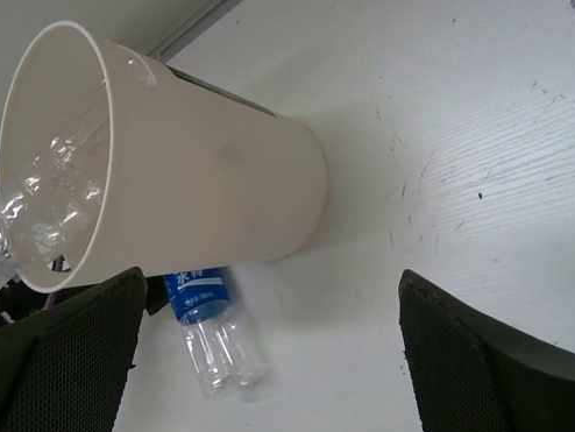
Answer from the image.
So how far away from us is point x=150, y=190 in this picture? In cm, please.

It's about 29.6 centimeters away.

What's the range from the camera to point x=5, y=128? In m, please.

About 0.388 meters from the camera.

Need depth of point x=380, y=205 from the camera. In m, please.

Point x=380, y=205 sits about 0.428 meters away.

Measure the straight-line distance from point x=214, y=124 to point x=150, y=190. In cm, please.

Looks like 7.9 centimeters.

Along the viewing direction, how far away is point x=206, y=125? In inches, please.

13.3 inches.

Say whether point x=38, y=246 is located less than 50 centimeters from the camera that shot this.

yes

